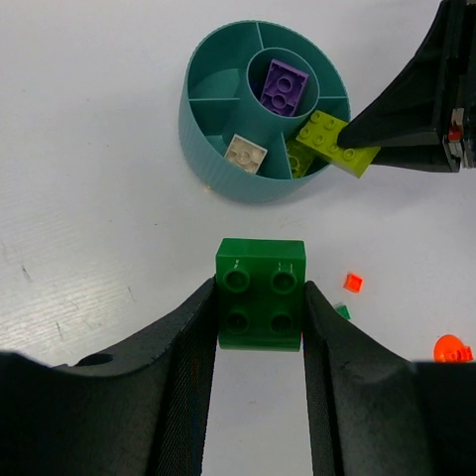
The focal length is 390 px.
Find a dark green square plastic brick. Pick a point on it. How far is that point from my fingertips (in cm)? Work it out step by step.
Where the fingertips would meet: pixel (260, 286), depth ≈ 14.9 cm
Dark green square plastic brick: pixel (261, 294), depth ≈ 13.6 cm
Ahead = object depth - fingertip depth = 13.6 - 14.9 = -1.3 cm
Right of the fingertips ≈ 0.1 cm
Down from the fingertips ≈ 0.1 cm
Straight-line distance = √(ahead² + right² + down²) = √((-1.3)² + 0.1² + 0.1²) = 1.3 cm
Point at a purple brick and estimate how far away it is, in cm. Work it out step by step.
Position in the image: (284, 88)
Edge pixels: (264, 83), (301, 94)
Span in the image = √((301 - 264)² + (94 - 83)²) = 39 px
Actual span ≈ 3.2 cm
Distance = focal length × actual span / span in the image = 390 × 3.2 / 39 = 32.0 cm
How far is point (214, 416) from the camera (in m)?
0.35
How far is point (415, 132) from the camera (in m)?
0.26
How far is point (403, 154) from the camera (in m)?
0.30
